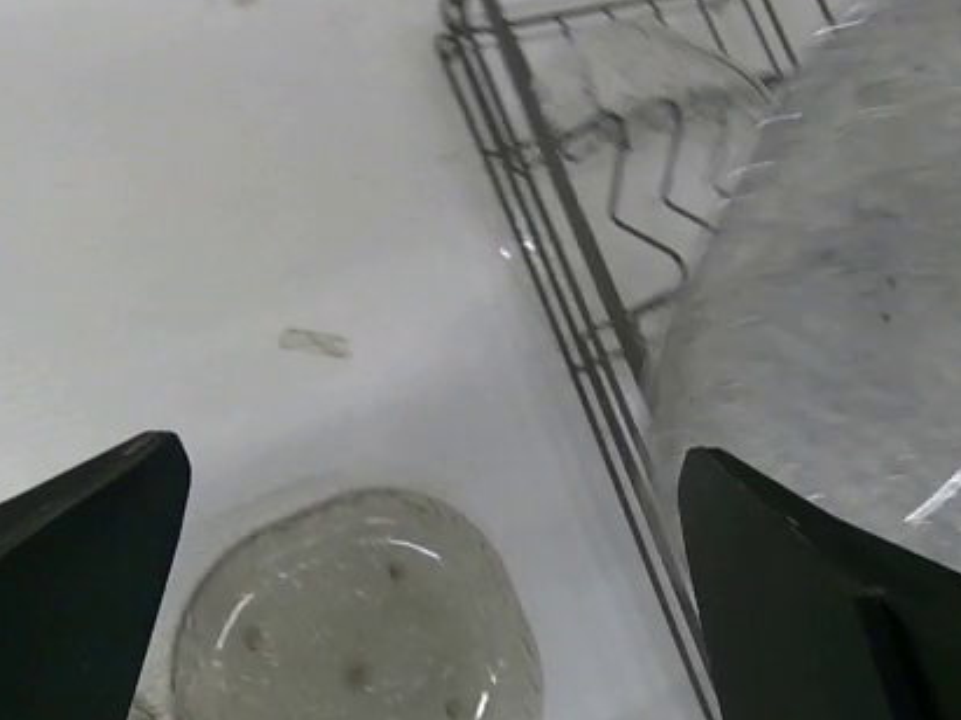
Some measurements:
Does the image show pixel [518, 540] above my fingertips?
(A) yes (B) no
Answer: B
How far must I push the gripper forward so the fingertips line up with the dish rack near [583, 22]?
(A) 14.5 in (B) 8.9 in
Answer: A
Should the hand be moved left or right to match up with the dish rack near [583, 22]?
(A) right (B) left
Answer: A
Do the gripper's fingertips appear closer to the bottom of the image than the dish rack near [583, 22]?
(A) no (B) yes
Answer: B
